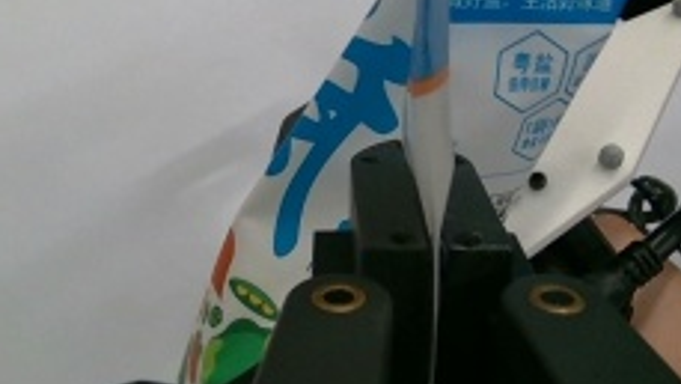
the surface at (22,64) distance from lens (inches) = 13.8
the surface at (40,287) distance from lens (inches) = 11.0
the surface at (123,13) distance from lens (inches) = 15.6
